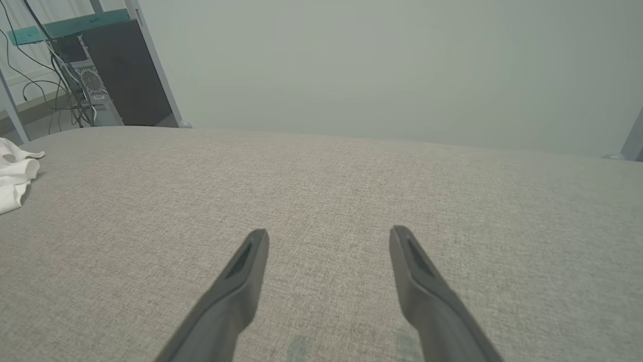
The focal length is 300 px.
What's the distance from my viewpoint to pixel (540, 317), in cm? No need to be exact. It's about 13 cm away.
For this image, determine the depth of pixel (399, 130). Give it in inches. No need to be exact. About 24 in.
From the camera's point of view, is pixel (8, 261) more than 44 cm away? no
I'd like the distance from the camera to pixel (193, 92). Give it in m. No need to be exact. The depth is 0.75 m.
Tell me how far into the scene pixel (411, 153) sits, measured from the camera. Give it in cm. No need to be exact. Estimated at 29 cm.
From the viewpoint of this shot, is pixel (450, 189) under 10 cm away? no
